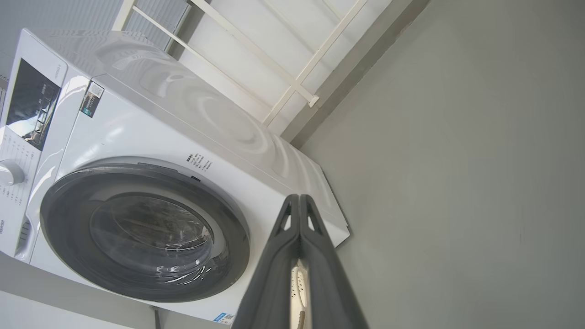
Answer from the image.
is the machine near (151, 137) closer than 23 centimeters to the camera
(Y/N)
N
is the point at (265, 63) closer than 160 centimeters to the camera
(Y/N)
Y
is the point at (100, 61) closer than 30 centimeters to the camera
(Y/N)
N
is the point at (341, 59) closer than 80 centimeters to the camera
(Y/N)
N
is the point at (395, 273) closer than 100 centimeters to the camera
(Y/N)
Y
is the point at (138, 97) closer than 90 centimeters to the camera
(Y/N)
Y
